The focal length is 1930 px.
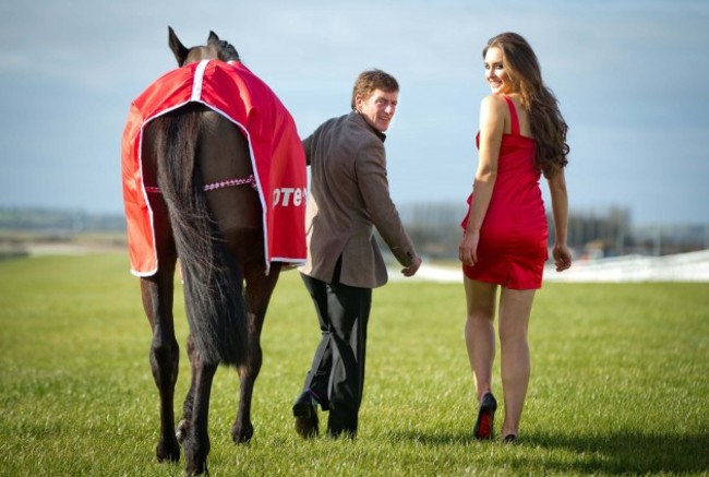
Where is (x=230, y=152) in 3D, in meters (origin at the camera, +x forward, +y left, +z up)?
(9.99, 0.64, 0.45)

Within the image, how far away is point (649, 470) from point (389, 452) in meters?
1.50

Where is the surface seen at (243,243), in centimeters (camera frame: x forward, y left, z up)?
(1016, 58, -3)

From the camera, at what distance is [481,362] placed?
12.1m

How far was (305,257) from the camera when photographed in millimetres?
11047

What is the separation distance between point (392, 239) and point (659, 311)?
26.1 m

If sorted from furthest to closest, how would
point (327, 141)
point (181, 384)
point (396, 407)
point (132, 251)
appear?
point (181, 384), point (396, 407), point (327, 141), point (132, 251)

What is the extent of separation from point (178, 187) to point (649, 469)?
2939 millimetres

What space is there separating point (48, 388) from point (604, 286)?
126ft

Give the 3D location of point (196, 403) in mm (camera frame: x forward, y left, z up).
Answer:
(9742, 794, -830)

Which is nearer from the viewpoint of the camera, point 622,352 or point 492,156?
point 492,156

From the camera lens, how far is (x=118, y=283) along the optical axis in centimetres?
7831

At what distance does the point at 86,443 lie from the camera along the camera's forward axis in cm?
1166

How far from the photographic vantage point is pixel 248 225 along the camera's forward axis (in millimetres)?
10133

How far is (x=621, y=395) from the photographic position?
52.0ft

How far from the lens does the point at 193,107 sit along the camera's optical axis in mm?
10039

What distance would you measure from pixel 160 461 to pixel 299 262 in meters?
1.38

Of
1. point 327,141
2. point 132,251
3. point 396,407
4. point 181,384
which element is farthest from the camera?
point 181,384

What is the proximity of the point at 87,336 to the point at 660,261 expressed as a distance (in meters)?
47.9

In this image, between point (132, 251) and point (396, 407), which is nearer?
point (132, 251)

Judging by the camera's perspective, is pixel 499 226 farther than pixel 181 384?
No

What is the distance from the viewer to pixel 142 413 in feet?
47.3

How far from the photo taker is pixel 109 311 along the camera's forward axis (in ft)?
156
